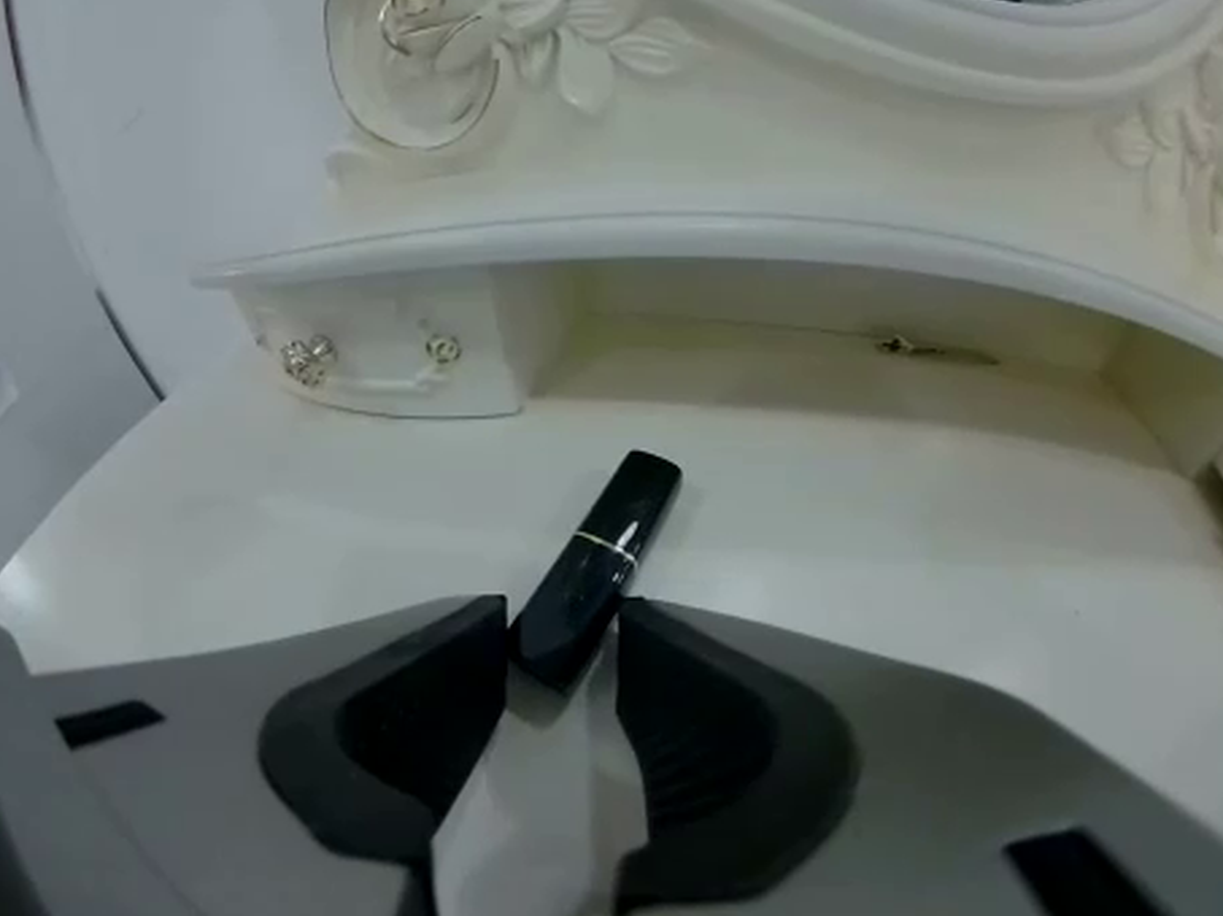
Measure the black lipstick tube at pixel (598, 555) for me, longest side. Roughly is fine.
3 in
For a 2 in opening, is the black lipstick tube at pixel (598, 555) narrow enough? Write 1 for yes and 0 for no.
1
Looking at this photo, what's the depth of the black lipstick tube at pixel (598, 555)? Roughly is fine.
5 in
